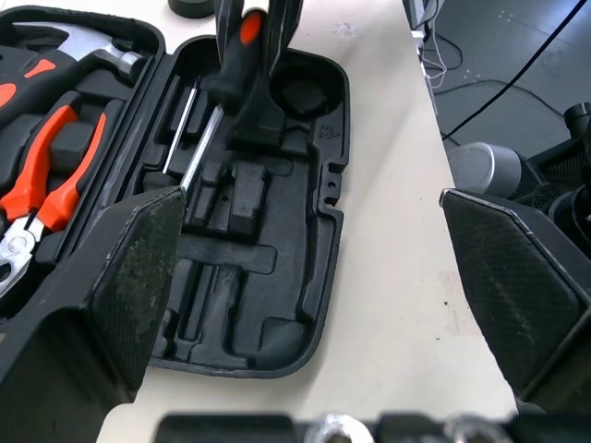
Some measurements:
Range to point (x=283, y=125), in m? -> That's 0.270 meters.
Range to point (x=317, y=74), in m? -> That's 0.296 meters.
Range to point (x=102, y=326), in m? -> That's 0.058 meters.
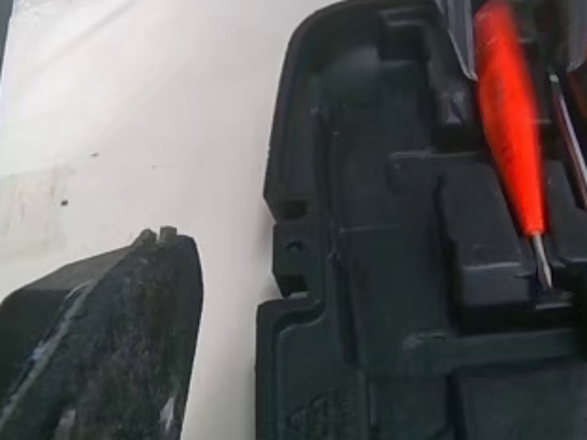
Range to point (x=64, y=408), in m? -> That's 0.066 meters.
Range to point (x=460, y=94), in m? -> That's 0.253 meters.
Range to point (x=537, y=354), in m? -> That's 0.194 meters.
